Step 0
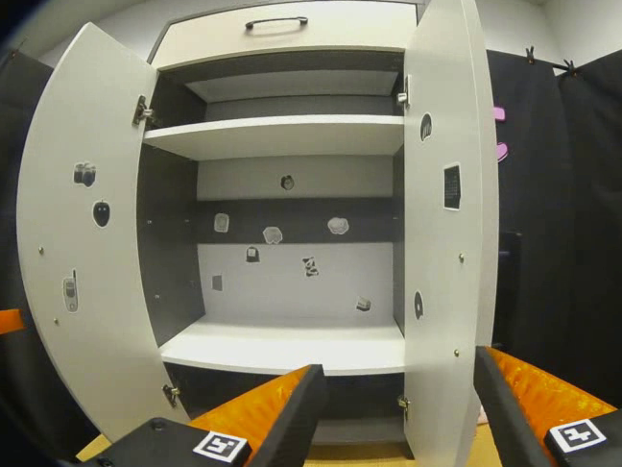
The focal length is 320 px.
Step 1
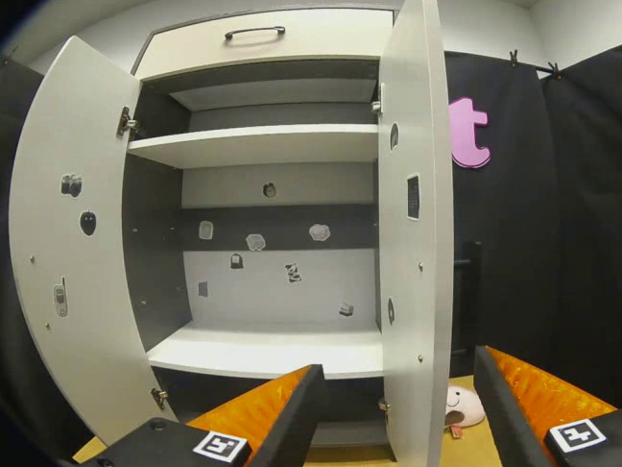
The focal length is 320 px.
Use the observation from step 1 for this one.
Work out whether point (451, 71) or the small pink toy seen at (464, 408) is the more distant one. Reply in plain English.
Looks like point (451, 71).
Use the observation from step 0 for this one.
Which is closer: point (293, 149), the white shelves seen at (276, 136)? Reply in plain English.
It looks like the white shelves seen at (276, 136) is nearer.
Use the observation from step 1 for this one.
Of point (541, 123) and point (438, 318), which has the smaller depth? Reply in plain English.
Should be point (438, 318).
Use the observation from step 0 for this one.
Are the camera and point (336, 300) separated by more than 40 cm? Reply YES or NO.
NO
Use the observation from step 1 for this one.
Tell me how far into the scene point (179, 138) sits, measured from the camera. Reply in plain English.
The camera is 14.0 cm from point (179, 138).
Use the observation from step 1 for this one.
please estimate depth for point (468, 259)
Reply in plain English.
Point (468, 259) sits about 25.7 cm away.
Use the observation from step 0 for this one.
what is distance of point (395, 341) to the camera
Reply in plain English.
I'd say 16.7 cm.
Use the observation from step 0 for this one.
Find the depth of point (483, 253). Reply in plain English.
It's about 5.5 cm away.
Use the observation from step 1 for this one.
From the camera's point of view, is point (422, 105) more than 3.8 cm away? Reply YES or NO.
YES
